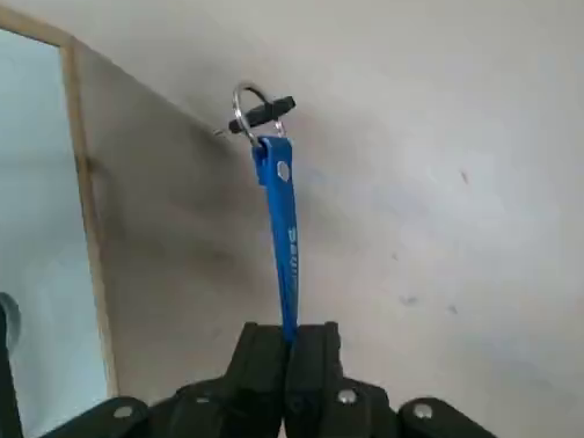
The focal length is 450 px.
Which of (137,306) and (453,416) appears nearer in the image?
(453,416)

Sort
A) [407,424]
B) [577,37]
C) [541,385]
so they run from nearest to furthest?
[407,424] → [577,37] → [541,385]

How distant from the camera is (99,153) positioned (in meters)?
0.336

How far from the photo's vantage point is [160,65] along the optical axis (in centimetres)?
32.0

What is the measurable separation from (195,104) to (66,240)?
12.7 centimetres

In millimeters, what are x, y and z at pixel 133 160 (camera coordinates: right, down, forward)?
(-116, -43, 335)

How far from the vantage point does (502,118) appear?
308 mm

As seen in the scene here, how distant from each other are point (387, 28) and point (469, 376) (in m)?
0.272

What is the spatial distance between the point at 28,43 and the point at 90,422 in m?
0.255

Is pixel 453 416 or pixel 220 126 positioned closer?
pixel 453 416

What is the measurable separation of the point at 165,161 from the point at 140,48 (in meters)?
0.081

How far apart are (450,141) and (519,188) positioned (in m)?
0.063

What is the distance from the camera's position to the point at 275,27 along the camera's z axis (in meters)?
0.308

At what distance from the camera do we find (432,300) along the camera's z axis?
341 mm

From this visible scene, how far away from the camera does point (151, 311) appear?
0.360 metres

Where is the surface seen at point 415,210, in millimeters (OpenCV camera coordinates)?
(91, -7, 327)

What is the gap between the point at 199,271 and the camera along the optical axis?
350 mm

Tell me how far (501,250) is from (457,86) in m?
0.127

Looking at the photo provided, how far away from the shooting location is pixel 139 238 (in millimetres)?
348

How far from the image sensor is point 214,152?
0.330 metres

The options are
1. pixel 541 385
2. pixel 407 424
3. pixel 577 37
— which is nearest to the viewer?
pixel 407 424

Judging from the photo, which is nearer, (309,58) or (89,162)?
(309,58)

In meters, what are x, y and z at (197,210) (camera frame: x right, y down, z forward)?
(-0.070, -0.007, 0.340)
